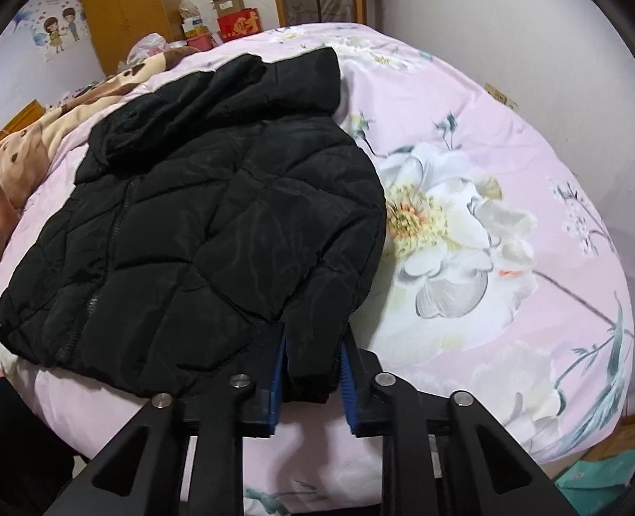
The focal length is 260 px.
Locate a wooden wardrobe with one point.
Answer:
(130,25)

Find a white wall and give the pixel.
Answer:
(542, 59)

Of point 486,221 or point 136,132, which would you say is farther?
point 136,132

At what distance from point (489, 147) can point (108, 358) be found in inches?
15.33

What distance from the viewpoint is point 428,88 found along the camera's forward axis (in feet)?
0.963

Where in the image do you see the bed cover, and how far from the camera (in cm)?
(500, 245), 15.4 cm

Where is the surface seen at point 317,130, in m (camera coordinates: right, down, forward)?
(0.001, -0.120, 0.224)

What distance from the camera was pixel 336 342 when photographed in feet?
0.346

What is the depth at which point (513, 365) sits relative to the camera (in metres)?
0.098

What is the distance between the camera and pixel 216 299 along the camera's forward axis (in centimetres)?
15.1

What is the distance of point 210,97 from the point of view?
10.75 inches

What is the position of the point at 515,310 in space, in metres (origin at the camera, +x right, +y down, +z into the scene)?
(0.116, 0.029, 0.116)

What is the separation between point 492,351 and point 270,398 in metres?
0.114

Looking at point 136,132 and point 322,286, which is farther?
point 136,132

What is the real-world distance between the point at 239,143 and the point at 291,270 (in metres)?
0.171

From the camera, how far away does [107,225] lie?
20.9 centimetres

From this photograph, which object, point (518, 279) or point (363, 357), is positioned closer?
point (363, 357)

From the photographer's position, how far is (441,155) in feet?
0.710

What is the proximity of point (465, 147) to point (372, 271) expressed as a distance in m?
0.194

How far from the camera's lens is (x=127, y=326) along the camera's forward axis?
0.471ft
